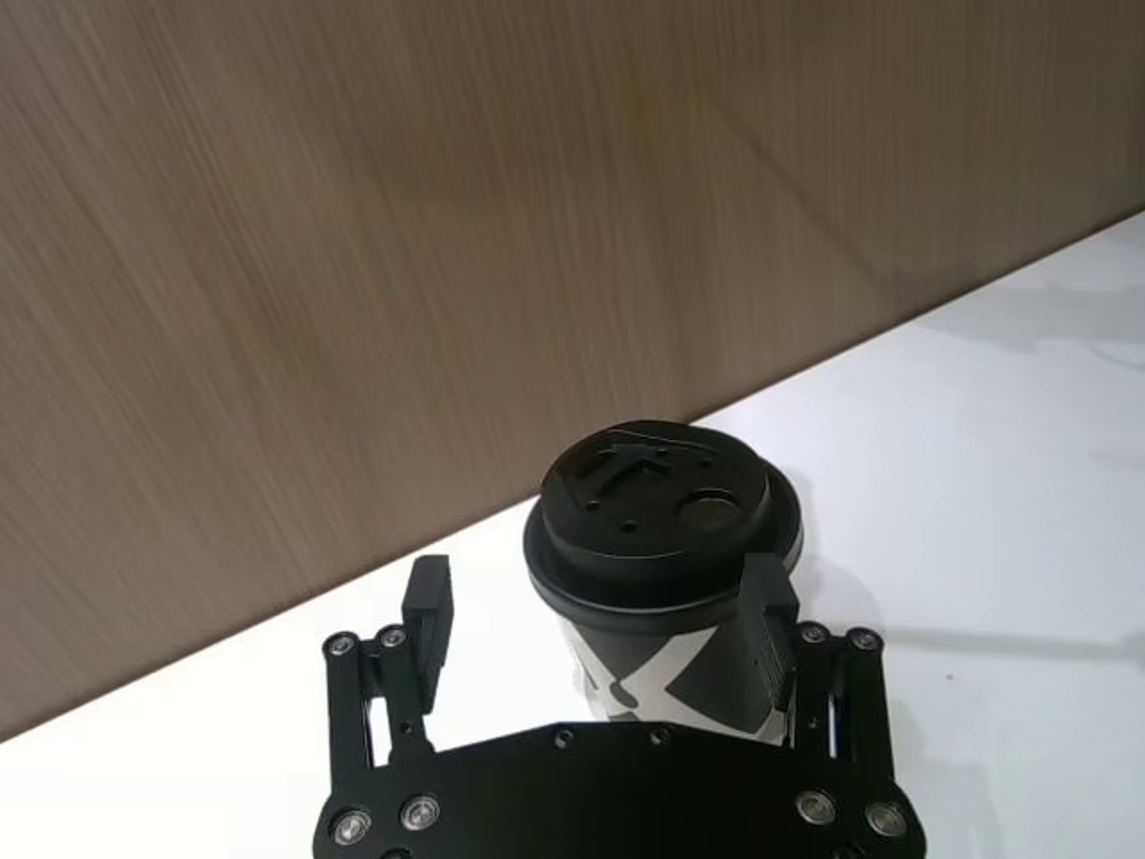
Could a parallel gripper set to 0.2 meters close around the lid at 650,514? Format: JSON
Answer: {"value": true}
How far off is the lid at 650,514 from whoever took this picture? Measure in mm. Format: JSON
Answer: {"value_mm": 209}
